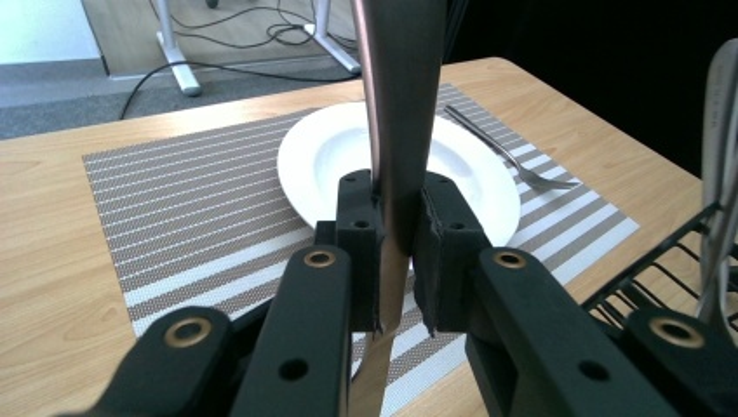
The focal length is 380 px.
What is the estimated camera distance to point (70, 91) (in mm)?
1387

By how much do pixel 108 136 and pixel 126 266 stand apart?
0.15 metres

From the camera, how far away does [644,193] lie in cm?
43.3

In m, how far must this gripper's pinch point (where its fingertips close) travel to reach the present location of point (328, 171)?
0.24

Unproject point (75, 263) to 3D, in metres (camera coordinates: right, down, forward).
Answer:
(-0.197, 0.037, 0.251)

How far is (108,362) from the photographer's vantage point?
21.3 centimetres

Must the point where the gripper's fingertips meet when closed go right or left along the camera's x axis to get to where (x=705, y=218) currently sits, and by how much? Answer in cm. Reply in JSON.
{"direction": "right", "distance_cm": 15.3}

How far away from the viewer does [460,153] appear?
14.66 inches

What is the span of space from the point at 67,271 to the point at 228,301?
10.7cm

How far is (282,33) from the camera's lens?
2.04m

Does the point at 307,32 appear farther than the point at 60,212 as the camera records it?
Yes

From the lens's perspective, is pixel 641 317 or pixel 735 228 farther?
pixel 735 228

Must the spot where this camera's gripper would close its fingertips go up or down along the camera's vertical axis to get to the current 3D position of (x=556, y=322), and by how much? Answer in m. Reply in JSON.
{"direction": "down", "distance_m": 0.022}

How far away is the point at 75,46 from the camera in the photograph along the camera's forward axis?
1.42 m

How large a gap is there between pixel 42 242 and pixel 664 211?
0.57m

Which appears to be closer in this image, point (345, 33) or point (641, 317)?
point (641, 317)

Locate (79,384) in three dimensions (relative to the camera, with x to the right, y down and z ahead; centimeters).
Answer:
(-15.7, 9.6, 20.3)

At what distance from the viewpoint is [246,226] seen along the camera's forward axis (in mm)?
297

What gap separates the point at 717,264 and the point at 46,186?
42.7 centimetres

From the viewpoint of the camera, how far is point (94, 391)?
203 millimetres

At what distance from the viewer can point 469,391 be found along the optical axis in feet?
0.78

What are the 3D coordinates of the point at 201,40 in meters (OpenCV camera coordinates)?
(-0.820, -0.821, 1.831)

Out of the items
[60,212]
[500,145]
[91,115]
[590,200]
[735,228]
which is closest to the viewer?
[735,228]

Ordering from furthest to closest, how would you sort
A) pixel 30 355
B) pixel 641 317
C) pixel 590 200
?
pixel 590 200 → pixel 30 355 → pixel 641 317

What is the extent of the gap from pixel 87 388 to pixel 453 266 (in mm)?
226

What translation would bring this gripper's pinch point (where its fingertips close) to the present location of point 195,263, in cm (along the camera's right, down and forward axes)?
(-12.7, 4.3, 15.9)

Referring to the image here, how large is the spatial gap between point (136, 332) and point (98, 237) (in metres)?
0.09
